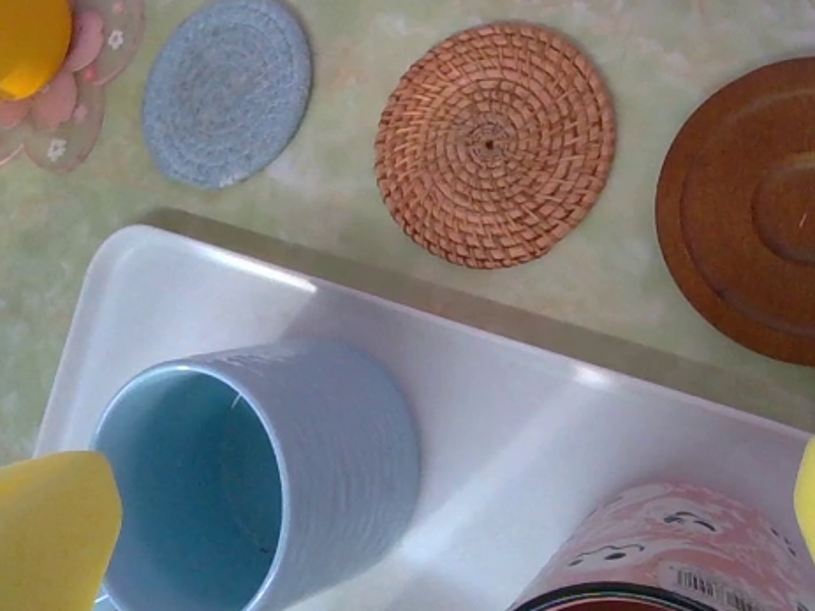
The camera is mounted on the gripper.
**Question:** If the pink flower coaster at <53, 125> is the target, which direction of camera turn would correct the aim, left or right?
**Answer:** Left.

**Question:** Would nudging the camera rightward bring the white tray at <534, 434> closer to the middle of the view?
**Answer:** Yes.

